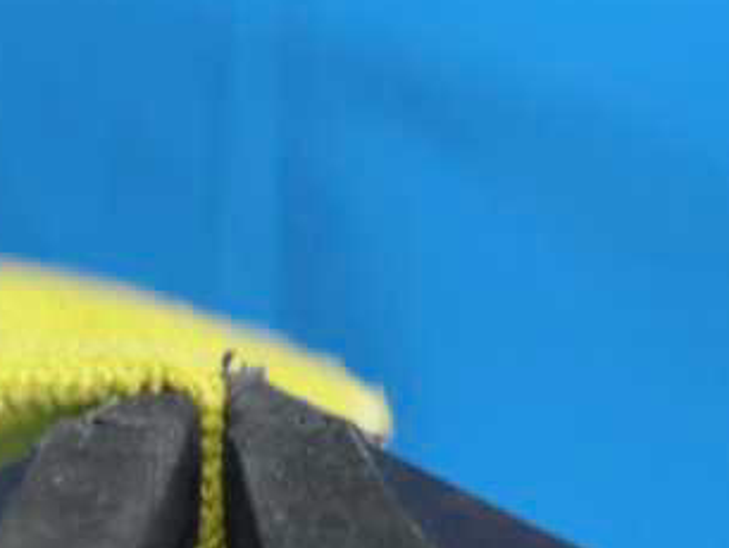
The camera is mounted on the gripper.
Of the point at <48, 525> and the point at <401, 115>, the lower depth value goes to the point at <48, 525>.
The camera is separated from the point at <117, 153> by 24.6 cm.
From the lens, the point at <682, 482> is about 23.2 cm away.
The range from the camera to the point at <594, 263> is 24.7 cm.
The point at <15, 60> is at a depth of 24.9 cm.
